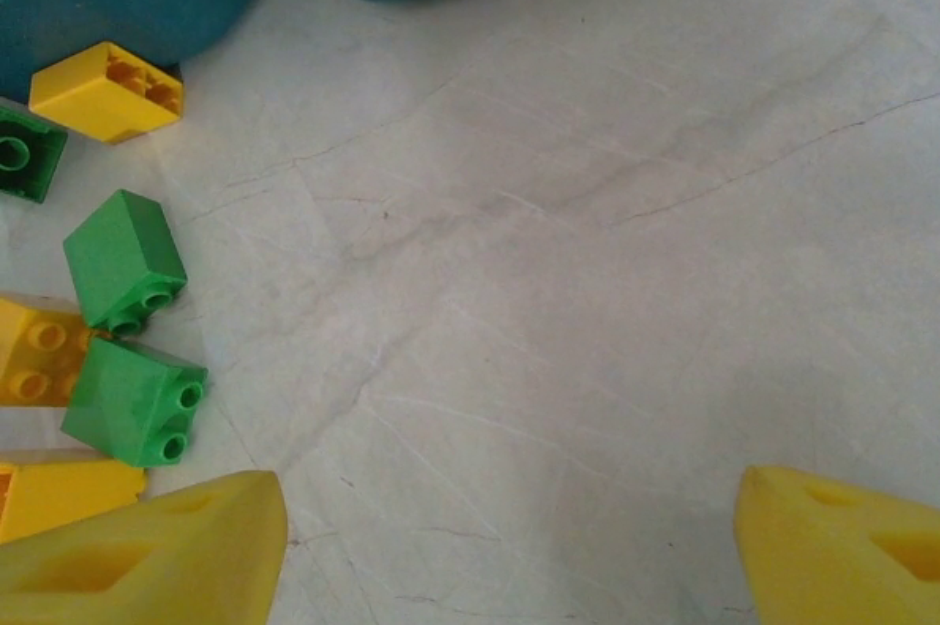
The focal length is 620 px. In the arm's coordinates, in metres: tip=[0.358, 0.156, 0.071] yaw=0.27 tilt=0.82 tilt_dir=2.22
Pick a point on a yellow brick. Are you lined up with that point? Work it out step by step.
Yellow brick: pixel (103, 92)
Where the gripper would land, going straight down: (599, 481)
Offset right in the image ≈ -0.157 m
Offset up in the image ≈ 0.125 m
Image right, in the arm's axes = (cos(yaw), sin(yaw)) = (cos(0.27), sin(0.27)) = (0.964, 0.267)
Image up, in the arm's axes = (-sin(yaw), cos(yaw)) = (-0.267, 0.964)
Move = offset right × image right + offset up × image up = -0.157 × (0.964, 0.267) + 0.125 × (-0.267, 0.964) = (-0.185, 0.079) m
New position = tip + move = (0.358, 0.156) + (-0.185, 0.079) = (0.173, 0.235) m
Distance to move = √((-0.185)² + 0.079²) = 0.201 m
Lined up (within 0.02 m)? 0.201 ≥ 0.02, so no
